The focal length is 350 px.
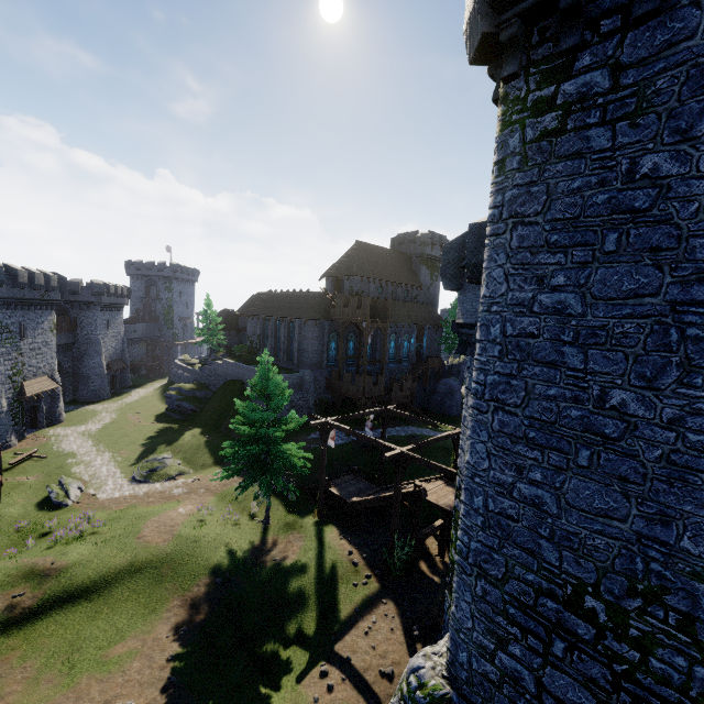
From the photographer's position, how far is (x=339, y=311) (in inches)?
1524

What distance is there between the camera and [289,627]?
15.7 metres

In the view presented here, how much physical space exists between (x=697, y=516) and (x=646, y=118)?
5.91 m

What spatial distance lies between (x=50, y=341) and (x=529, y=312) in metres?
50.6

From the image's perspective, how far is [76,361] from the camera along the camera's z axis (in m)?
51.1

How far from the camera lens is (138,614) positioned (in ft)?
53.6

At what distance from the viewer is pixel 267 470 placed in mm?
20750

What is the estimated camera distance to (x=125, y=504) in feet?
82.8

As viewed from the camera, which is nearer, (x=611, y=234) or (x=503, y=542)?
(x=611, y=234)

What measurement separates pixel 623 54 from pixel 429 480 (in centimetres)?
2045

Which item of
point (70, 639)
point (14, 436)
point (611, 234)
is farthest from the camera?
point (14, 436)

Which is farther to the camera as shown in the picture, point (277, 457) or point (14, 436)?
point (14, 436)

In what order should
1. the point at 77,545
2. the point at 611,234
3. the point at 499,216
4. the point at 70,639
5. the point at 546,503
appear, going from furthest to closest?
the point at 77,545, the point at 70,639, the point at 499,216, the point at 546,503, the point at 611,234

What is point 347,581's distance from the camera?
701 inches

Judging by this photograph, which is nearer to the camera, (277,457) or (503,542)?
(503,542)

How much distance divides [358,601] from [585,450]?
15250 millimetres

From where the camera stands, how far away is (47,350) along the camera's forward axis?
131ft

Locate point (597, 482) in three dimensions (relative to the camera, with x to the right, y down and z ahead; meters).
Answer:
(4.12, 2.18, 5.89)

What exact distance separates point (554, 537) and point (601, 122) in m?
7.15

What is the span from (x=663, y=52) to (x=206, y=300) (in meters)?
52.1

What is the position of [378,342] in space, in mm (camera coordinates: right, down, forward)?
(3601, -1249, 47031)

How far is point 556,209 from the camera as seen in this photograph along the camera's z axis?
625 centimetres

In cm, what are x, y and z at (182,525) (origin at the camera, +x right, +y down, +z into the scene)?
(-1049, 1070, 2173)
